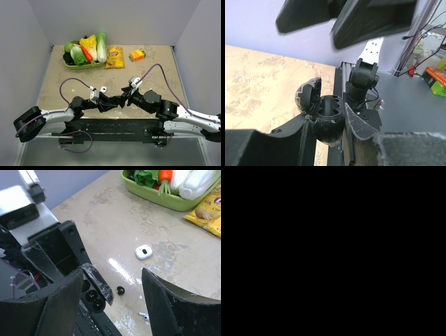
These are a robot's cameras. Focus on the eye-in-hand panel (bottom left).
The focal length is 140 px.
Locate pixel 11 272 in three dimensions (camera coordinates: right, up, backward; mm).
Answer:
(-388, -68, -512)

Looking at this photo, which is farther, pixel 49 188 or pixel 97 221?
pixel 49 188

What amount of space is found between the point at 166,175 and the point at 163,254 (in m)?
0.26

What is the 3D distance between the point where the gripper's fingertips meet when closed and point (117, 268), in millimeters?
306

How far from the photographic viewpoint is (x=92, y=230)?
0.55 meters

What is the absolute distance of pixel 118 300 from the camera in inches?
15.88

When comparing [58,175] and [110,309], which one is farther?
[58,175]

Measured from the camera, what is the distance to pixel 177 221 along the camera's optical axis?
50.0 cm

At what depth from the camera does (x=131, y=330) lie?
361mm

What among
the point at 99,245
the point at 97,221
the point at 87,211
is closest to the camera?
the point at 99,245

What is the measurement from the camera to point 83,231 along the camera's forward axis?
55.6cm

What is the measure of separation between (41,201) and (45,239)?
4.7 centimetres

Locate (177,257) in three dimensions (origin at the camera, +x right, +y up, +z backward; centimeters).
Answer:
(20.8, -0.8, -43.3)

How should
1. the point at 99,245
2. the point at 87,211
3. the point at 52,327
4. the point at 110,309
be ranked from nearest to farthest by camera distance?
the point at 52,327 < the point at 110,309 < the point at 99,245 < the point at 87,211

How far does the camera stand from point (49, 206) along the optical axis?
0.67 meters

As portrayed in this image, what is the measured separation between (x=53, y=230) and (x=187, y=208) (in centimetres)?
48.2

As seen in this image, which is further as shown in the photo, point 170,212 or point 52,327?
point 170,212

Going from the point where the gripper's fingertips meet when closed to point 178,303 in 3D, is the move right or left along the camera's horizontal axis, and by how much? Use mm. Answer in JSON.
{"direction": "right", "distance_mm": 33}

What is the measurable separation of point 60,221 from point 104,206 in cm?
20.9

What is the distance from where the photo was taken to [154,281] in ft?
0.34

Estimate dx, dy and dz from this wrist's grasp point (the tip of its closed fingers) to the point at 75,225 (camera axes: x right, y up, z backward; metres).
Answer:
(-0.051, 0.059, -0.037)

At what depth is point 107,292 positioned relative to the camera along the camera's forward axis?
17.1 centimetres

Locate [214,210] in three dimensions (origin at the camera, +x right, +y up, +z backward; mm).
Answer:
(353, 155, -467)

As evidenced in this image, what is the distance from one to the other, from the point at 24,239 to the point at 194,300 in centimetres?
19.8

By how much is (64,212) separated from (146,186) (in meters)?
0.38

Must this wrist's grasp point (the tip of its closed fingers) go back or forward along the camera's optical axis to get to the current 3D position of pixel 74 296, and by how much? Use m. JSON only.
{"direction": "back", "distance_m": 0.035}

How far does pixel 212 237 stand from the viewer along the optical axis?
446 millimetres
